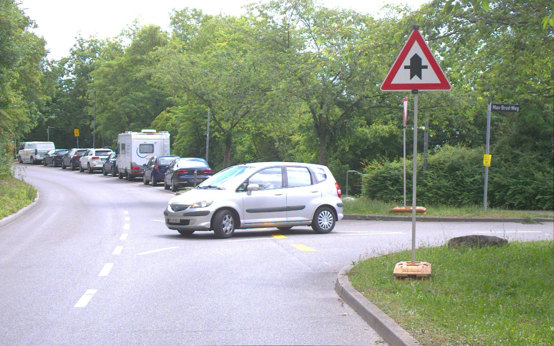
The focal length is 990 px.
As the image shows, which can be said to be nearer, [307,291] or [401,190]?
[307,291]

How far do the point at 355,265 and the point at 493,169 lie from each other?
1565cm

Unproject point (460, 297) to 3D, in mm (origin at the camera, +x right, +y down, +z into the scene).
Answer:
(1786, 1234, 9548)

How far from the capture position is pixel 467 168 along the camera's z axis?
29.5 m

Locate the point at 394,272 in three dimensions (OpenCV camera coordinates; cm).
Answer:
(145, 124, 1204)

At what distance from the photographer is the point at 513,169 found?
28654mm

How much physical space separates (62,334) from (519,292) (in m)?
4.98

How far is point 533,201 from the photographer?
27776 mm

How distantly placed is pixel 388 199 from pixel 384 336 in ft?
74.1

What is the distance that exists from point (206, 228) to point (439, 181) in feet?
39.7

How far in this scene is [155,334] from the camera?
8772mm

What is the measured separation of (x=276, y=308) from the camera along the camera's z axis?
1023 centimetres

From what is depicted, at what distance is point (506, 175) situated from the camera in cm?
2838

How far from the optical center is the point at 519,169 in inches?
1135

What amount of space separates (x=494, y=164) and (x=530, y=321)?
54.0ft

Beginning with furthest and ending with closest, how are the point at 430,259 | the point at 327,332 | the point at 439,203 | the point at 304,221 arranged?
the point at 439,203 > the point at 304,221 > the point at 430,259 > the point at 327,332

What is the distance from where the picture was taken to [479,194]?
28.9 meters

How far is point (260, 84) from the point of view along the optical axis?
2780 cm

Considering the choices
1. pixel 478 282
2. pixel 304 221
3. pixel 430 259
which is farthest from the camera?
pixel 304 221

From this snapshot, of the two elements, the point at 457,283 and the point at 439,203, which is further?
the point at 439,203

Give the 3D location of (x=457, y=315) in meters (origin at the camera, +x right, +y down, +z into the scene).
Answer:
(1.66, 1.32, 9.03)

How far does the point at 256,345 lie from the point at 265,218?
11.5 meters
